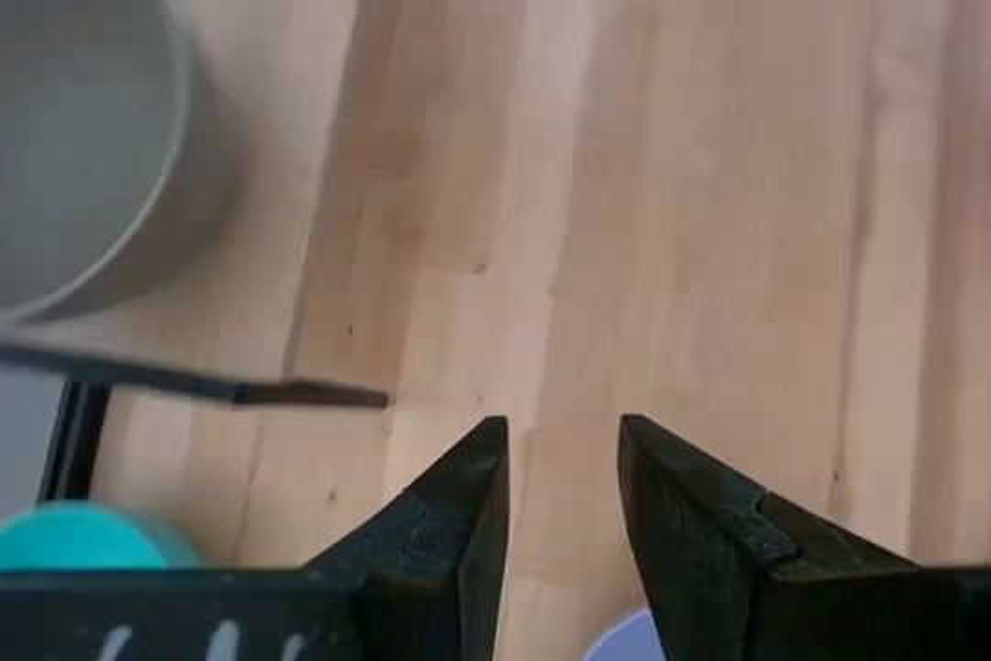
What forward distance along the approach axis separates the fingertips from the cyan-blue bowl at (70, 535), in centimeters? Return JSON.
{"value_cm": 19.7}

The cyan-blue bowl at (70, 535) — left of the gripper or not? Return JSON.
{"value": true}

